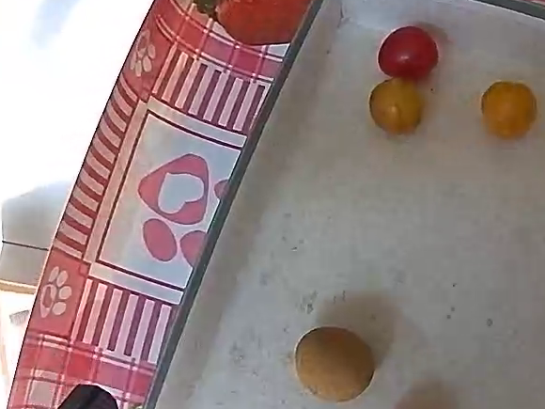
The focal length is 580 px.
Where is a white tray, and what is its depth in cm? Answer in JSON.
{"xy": [479, 258], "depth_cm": 20.9}
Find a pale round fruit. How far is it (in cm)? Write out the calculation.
Pixel: (333, 360)
Edge pixels: (300, 341), (367, 386)
Size in pixels = √((367 − 300)² + (386 − 341)²) = 81 px
Real size ≈ 2.6 cm
Depth = focal length × real size ÷ size in pixels = 580 × 2.6 ÷ 81 = 18.6 cm
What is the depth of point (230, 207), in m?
0.193
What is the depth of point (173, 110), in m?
0.218
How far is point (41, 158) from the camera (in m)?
0.870
